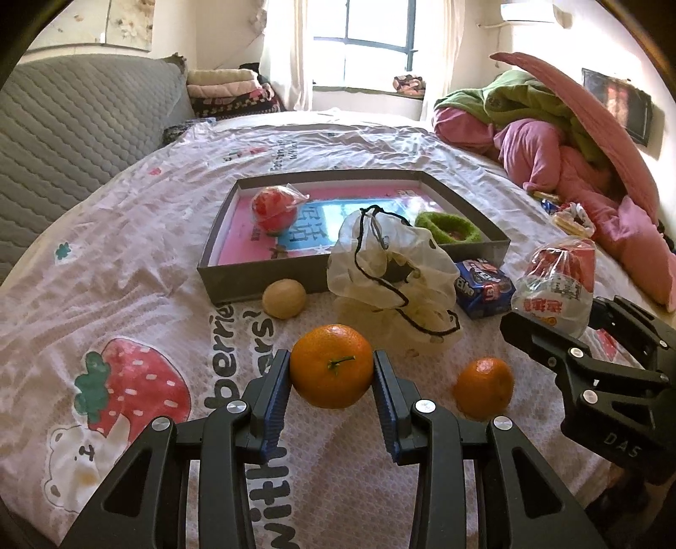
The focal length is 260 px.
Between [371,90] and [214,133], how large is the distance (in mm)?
2309

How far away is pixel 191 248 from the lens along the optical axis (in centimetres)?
25.8

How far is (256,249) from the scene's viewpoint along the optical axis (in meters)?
0.255

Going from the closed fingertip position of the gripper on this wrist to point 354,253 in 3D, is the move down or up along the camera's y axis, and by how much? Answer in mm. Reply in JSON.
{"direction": "up", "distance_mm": 56}

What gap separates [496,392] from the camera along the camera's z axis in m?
0.124

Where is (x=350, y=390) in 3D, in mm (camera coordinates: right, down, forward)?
(7, 41, 99)

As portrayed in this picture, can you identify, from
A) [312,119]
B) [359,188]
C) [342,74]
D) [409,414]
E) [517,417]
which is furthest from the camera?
[342,74]

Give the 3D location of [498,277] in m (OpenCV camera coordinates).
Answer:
(0.140, -0.010, 0.190)

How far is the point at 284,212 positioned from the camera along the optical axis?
23.9 cm

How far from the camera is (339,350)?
0.338 feet

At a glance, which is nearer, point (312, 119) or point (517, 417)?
point (517, 417)

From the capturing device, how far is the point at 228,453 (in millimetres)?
55

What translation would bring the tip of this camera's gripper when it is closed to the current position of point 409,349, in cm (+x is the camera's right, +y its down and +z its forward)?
(4.5, 0.1, 1.7)

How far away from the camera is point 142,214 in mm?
312

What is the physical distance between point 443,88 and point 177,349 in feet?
10.546

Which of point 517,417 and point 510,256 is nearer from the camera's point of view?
point 517,417

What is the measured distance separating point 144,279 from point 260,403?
222mm

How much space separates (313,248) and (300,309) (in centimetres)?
8.5

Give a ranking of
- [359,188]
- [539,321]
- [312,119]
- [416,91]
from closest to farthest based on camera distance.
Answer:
[539,321]
[359,188]
[312,119]
[416,91]

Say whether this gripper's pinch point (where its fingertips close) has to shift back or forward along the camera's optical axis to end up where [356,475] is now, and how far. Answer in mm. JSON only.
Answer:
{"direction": "back", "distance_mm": 21}

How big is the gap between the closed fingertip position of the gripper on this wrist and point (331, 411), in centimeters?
3.6

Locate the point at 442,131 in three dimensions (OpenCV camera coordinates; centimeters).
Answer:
(42.1, -61.1, 80.8)

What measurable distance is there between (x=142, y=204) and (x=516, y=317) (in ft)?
1.680

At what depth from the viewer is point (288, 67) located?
1.777 m

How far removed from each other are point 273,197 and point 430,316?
180 mm

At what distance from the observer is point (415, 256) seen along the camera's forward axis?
16.8 centimetres
